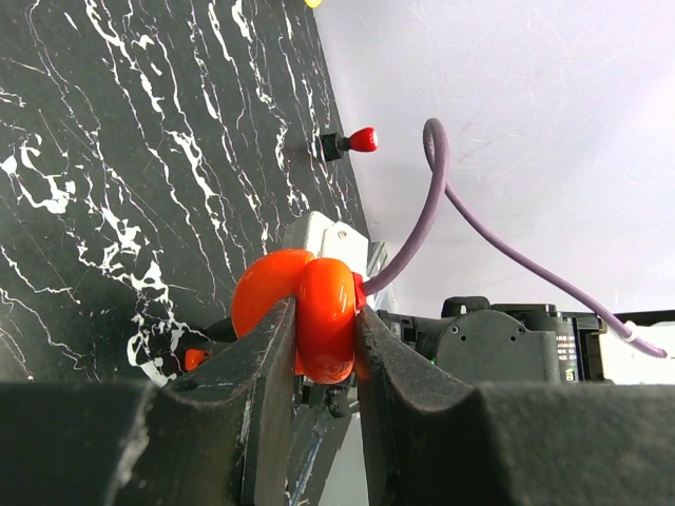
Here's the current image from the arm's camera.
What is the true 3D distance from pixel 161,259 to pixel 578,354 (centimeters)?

about 31.1 centimeters

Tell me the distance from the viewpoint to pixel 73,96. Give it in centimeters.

about 25.6 centimeters

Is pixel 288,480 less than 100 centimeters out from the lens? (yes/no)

yes

